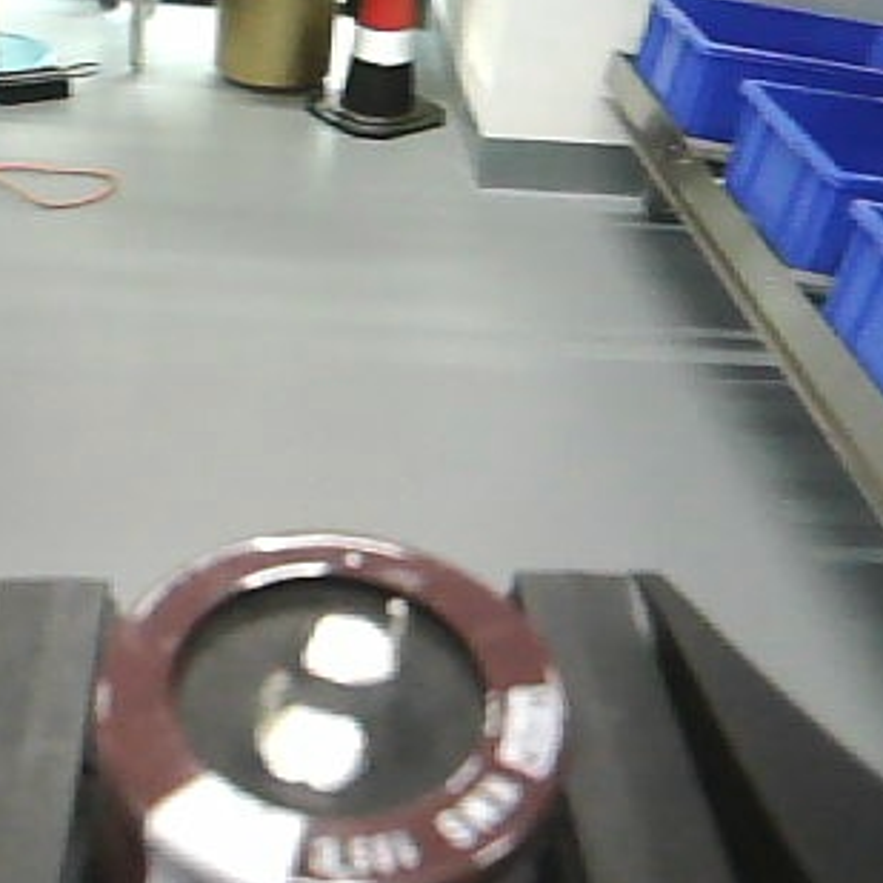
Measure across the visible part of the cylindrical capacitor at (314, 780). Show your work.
Physical size: about 2.9 cm
Opposite edges: (104, 780), (558, 780)
Size in the image = 558 - 104 = 454 px
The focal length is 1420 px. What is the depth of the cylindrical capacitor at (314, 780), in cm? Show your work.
Distance = focal length * physical size / size in the image = 1420 * 2.9 / 454 = 9.1 cm
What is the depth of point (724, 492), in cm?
196.6
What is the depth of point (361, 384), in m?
2.139
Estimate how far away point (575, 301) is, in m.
2.403
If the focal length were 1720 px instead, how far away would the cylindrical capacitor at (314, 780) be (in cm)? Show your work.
Distance = focal length * physical size / size in the image = 1720 * 2.9 / 454 = 11.0 cm
